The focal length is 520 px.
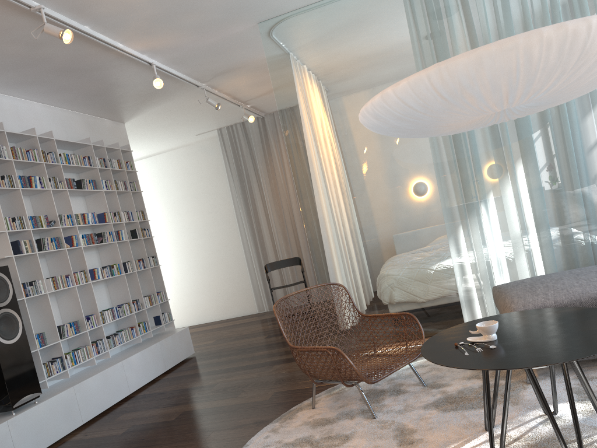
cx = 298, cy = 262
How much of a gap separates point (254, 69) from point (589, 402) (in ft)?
13.8

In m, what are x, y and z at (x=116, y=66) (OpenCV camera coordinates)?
(-1.52, -1.65, 4.33)

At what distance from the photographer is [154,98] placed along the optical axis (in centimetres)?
540

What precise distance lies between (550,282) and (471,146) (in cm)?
119

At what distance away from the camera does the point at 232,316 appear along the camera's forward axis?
809cm

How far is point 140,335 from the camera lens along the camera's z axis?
516 cm

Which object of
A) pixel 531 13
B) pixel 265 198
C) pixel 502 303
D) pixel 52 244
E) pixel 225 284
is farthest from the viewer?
pixel 225 284

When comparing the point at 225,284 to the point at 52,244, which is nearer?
the point at 52,244

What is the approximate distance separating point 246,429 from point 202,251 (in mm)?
5230

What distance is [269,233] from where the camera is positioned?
7.41 m

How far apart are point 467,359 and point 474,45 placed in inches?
105

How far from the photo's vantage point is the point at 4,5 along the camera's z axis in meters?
3.04

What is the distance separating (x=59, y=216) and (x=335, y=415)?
9.71 feet

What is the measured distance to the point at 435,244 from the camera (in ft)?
13.0

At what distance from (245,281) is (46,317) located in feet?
13.2

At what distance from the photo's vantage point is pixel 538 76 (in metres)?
2.11

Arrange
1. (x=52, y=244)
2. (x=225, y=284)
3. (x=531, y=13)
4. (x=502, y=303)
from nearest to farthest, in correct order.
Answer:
(x=502, y=303) < (x=531, y=13) < (x=52, y=244) < (x=225, y=284)

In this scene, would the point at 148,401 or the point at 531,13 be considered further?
the point at 148,401

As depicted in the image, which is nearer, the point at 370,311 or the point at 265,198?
the point at 370,311

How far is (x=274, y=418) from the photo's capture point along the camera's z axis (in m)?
3.21

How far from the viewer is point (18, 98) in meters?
4.53

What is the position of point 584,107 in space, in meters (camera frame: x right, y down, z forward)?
(2.00, -1.08, 3.60)

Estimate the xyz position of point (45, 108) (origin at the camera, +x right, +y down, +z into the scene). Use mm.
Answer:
(-2371, -1449, 4837)
